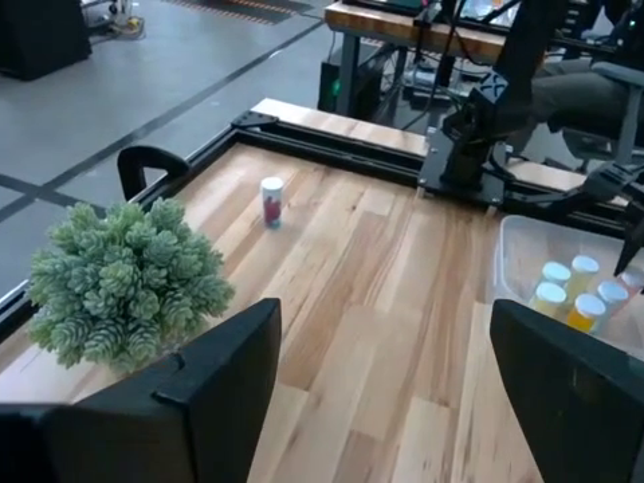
quick check: the round white cap @ (x=589, y=306) left or right of the tool tip
Right
how far forward must the claw go to be level with the round white cap @ (x=589, y=306)
In cm, please.
27.2 centimeters
